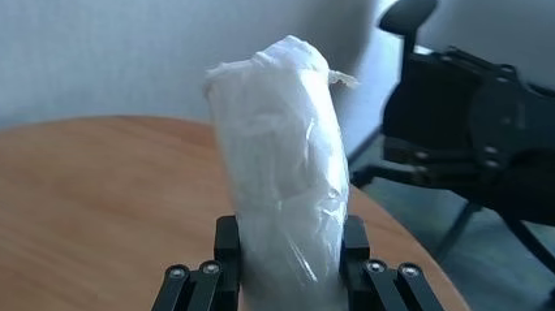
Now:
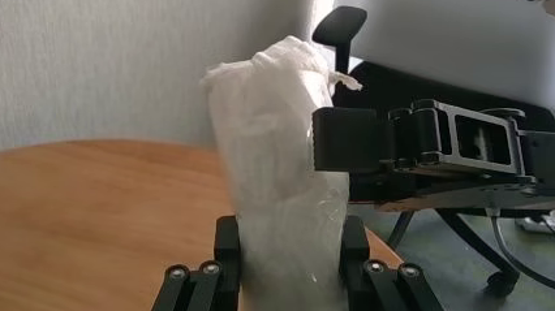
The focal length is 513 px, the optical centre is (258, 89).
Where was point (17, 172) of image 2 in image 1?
[64, 142]
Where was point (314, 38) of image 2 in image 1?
[380, 25]
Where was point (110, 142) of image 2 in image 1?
[155, 119]
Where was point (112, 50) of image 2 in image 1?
[168, 27]
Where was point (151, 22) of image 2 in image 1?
[209, 1]
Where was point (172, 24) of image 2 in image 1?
[230, 3]
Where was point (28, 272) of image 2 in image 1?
[62, 241]
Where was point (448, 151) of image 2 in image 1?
moved
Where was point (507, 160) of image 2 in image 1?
moved
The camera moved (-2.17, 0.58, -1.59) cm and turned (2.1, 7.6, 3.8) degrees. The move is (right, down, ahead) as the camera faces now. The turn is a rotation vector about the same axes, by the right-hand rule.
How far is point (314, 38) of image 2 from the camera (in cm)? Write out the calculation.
Same point in image 1: (380, 25)
Lens distortion: small
Without the rotation = (380, 25) rotated by (-2.1, -7.6, -3.8) degrees = (306, 40)
Disparity in x = 306 − 314 = -8 px, too small to triangulate
Estimated depth ≈ 118.8 cm
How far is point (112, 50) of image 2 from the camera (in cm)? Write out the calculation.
Same point in image 1: (168, 27)
Lens distortion: small
Without the rotation = (168, 27) rotated by (-2.1, -7.6, -3.8) degrees = (93, 53)
Disparity in x = 93 − 112 = -19 px
Pixels from centre = 93 − 258 = -165 px
Depth = (focal length × move right − pixels from centre × move ahead) / disparity = (513 × (-2.17) − (-165) × (-1.59)) / (-19) = (-1113.21 − 262.35) / (-19) = -1375.56 / (-19) = 72.4 cm
